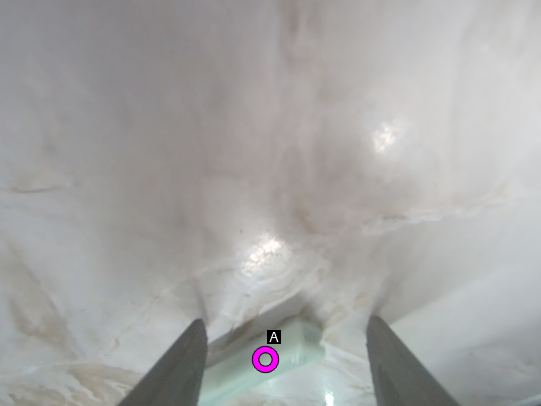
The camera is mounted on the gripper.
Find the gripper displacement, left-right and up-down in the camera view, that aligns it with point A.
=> Left 0.010 m, then down 0.010 m
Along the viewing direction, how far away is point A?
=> 0.096 m
